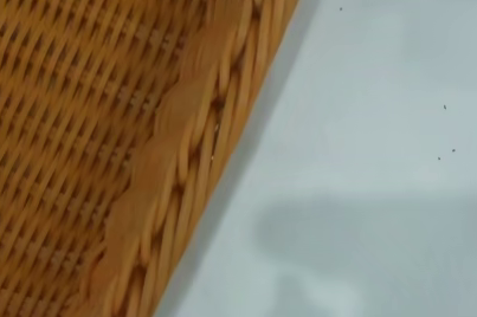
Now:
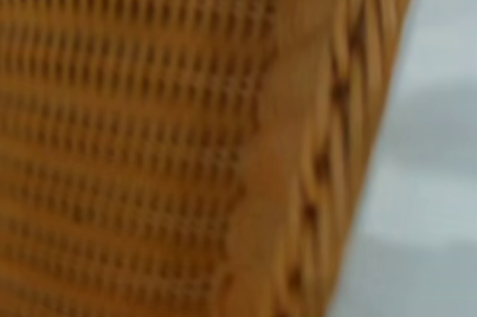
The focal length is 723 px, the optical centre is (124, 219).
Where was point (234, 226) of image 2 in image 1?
[114, 213]
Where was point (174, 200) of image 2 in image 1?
[68, 183]
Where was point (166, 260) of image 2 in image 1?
[50, 233]
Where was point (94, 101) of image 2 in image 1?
[17, 86]
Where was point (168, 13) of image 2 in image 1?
[96, 30]
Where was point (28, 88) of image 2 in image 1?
out of view
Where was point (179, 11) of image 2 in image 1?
[105, 30]
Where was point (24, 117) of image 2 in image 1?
out of view
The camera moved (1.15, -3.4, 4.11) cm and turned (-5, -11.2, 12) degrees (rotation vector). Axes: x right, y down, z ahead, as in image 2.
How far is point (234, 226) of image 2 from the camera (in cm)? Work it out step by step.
In image 1: (114, 213)
Lens distortion: small
Without the rotation = (114, 213) rotated by (5, 11.2, -12) degrees = (248, 137)
Shift in y = 137 - 226 = -89 px
Pixels from centre = 137 - 219 = -82 px
Depth = (focal length · move down - pixels from centre · move ahead) / shift = (723 · (-3.4) - (-82) · 4.11) / (-89) = (-2458.2 - (-337.02)) / (-89) = -2121.18 / (-89) = 23.8 cm
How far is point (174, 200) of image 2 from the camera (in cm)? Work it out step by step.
In image 1: (68, 183)
Lens distortion: small
Without the rotation = (68, 183) rotated by (5, 11.2, -12) degrees = (196, 117)
Shift in y = 117 - 200 = -83 px
Pixels from centre = 117 - 219 = -102 px
Depth = (focal length · move down - pixels from centre · move ahead) / shift = (723 · (-3.4) - (-102) · 4.11) / (-83) = (-2458.2 - (-419.22)) / (-83) = -2038.98 / (-83) = 24.6 cm
